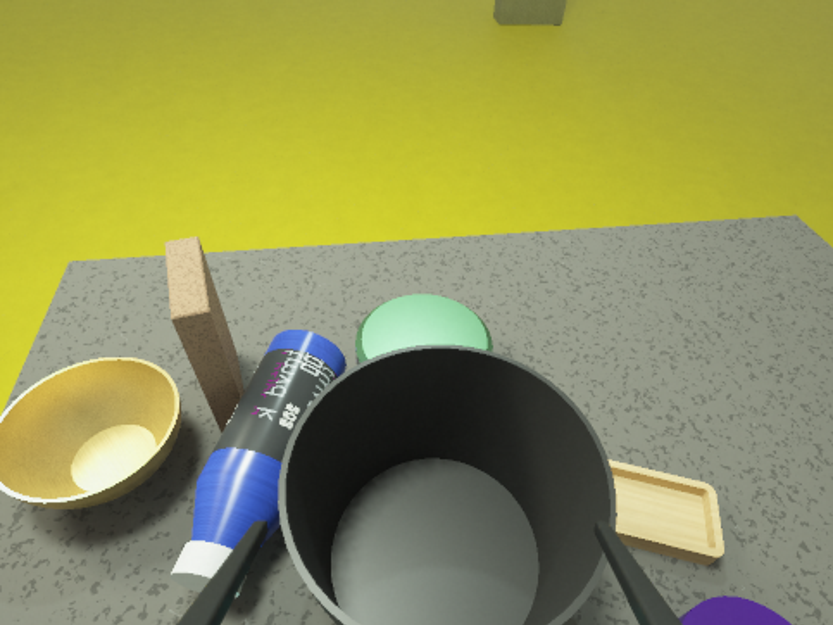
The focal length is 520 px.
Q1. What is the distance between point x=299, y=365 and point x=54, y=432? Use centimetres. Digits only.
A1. 13.6

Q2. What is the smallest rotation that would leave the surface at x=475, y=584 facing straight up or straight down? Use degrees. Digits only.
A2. 0

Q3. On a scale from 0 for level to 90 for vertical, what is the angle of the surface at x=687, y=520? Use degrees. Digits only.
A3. 0

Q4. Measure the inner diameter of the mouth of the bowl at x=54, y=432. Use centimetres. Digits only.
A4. 8.1

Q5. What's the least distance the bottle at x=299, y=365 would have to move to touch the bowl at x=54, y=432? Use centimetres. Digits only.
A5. 2.1

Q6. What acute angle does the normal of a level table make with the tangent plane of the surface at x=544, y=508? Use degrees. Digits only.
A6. 7

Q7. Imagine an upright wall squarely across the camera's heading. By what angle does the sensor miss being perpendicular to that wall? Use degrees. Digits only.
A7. 45

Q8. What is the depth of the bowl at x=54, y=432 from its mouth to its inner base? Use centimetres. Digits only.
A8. 3.5

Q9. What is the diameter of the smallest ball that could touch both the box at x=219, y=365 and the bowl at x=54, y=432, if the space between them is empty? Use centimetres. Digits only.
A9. 1.2

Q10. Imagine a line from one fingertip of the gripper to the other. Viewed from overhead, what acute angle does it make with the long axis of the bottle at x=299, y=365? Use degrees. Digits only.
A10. 80

